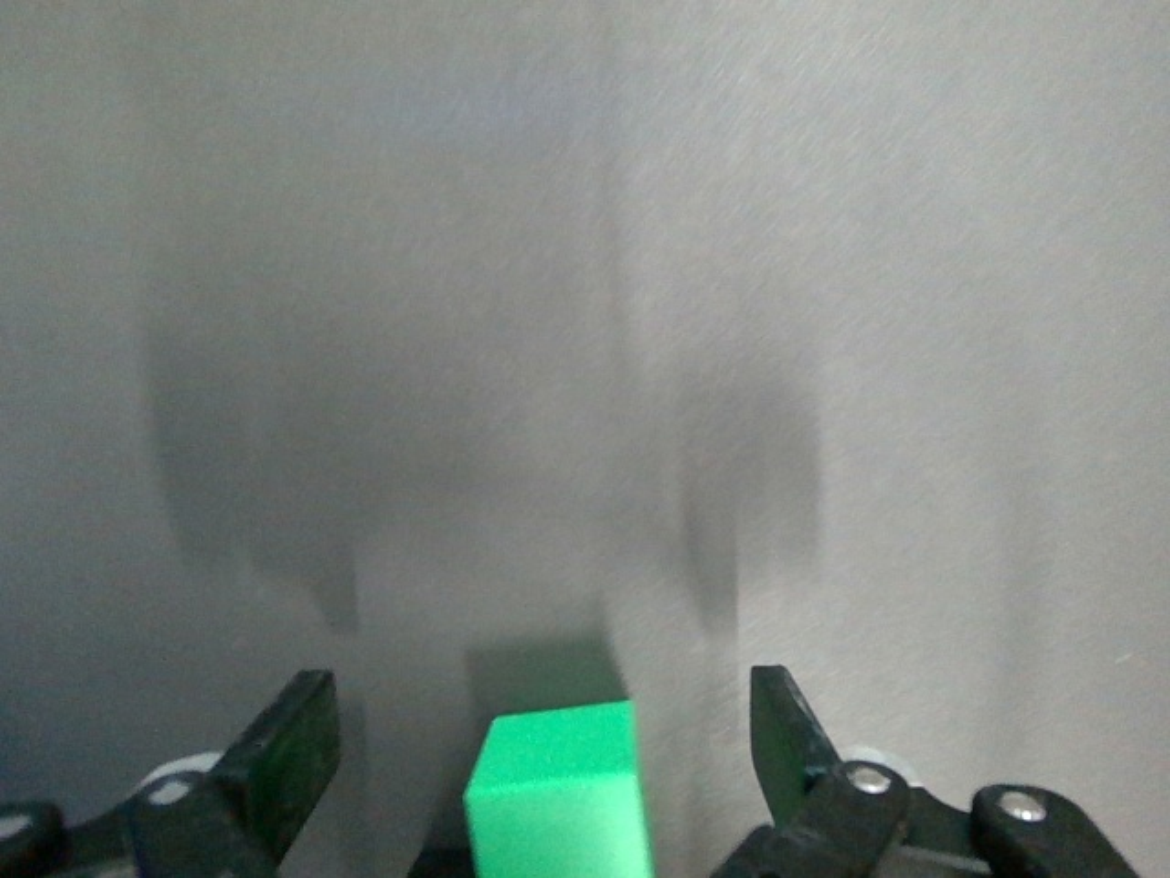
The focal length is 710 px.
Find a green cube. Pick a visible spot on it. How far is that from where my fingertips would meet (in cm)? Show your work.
Where the fingertips would meet: at (546, 715), depth ≈ 16.4 cm
Green cube: at (558, 791), depth ≈ 13.8 cm
Forward = object depth - fingertip depth = 13.8 - 16.4 = -2.6 cm
Right of the fingertips ≈ 0.4 cm
Down from the fingertips ≈ 0.5 cm
Total distance = √(forward² + right² + down²) = √((-2.6)² + 0.4² + 0.5²) = 2.7 cm
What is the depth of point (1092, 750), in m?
0.168
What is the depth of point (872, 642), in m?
0.168
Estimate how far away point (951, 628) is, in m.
0.167
